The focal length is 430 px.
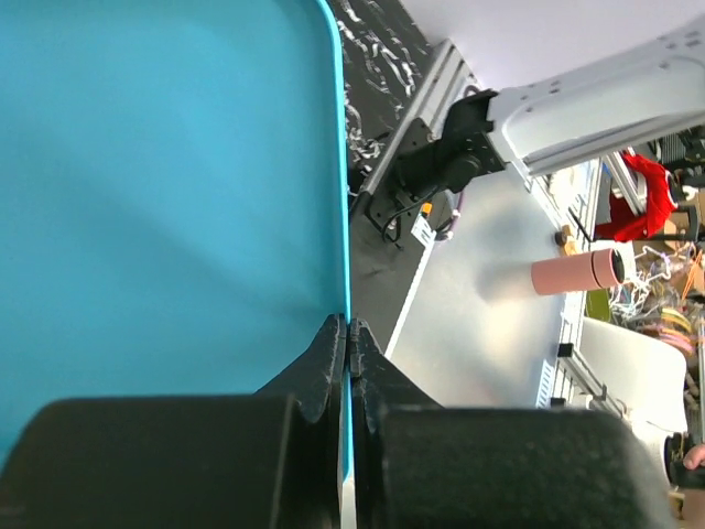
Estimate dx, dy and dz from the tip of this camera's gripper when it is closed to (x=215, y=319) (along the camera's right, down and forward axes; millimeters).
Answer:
(-47, -1, 3)

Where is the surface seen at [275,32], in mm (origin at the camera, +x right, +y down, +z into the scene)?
(-24, -72, 130)

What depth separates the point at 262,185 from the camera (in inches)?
5.56

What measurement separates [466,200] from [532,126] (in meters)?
0.250

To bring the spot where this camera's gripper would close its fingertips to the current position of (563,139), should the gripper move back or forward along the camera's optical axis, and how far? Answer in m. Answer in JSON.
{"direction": "forward", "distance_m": 0.271}

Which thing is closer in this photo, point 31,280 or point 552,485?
point 552,485

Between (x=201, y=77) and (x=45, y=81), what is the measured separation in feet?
0.161

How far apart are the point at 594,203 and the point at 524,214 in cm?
33.0

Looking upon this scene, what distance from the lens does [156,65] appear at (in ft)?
0.436

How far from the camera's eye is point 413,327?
542mm

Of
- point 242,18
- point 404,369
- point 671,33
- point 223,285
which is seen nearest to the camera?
point 242,18

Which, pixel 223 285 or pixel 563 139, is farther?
pixel 563 139

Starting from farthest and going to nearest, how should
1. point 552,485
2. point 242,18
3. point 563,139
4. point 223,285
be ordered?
point 563,139
point 223,285
point 242,18
point 552,485

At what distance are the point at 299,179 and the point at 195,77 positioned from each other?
0.045 m

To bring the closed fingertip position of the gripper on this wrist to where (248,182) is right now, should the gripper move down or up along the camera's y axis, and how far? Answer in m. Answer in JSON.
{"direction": "up", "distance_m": 0.048}

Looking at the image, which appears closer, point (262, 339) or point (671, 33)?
point (262, 339)

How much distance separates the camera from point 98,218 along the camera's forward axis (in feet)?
0.469

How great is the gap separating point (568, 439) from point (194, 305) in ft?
0.457

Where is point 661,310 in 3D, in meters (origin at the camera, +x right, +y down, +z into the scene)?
(1.903, 0.258, 2.628)

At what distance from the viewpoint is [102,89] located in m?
0.135

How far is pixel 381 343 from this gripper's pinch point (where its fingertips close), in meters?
0.356

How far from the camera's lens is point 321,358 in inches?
3.84

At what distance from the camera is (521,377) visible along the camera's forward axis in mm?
680

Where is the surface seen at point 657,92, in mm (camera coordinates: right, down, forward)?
(254, -148, 355)

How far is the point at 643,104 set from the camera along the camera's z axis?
1.204 feet

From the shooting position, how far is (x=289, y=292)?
0.491ft

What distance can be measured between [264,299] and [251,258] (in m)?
0.015
